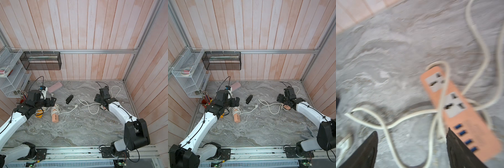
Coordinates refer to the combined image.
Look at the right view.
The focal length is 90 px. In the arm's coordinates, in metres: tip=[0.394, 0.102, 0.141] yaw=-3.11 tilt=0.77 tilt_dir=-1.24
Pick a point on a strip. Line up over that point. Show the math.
Strip: at (462, 116)
Where the gripper would land: (429, 122)
Offset right in the picture ~ 0.062 m
Offset up in the picture ~ 0.015 m
Picture right, in the arm's axes = (cos(yaw), sin(yaw)) = (cos(-3.11), sin(-3.11)) = (-1.000, -0.032)
Picture up, in the arm's axes = (-sin(yaw), cos(yaw)) = (0.032, -1.000)
Move = offset right * picture right + offset up * picture up = 0.062 * (-1.000, -0.032) + 0.015 * (0.032, -1.000) = (-0.062, -0.017) m
New position = tip + move = (0.394, 0.102) + (-0.062, -0.017) = (0.332, 0.085) m
Length of the move = sqrt((-0.062)**2 + (-0.017)**2) = 0.064 m
Lined up before moving (within 0.02 m)? 0.064 >= 0.02, so no
